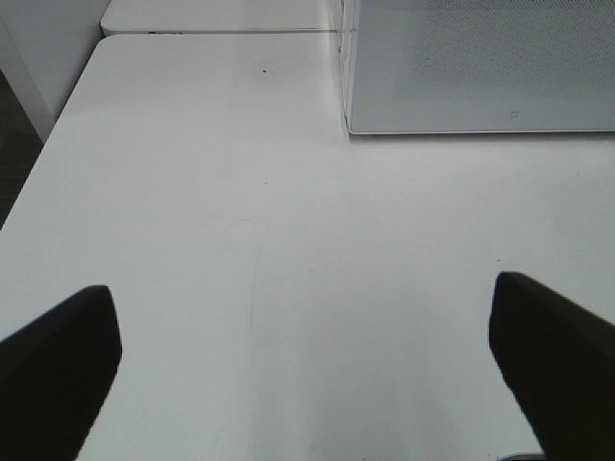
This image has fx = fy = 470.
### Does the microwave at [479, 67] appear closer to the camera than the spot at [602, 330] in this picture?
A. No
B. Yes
A

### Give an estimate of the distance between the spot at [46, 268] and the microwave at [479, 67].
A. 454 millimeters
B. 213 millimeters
A

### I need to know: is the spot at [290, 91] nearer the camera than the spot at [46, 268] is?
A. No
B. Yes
A

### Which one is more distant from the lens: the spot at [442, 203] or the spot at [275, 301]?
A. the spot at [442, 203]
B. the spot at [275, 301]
A

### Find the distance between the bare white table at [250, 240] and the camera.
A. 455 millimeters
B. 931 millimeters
A

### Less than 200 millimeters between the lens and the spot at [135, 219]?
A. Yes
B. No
B

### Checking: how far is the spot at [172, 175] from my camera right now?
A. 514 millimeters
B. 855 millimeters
A

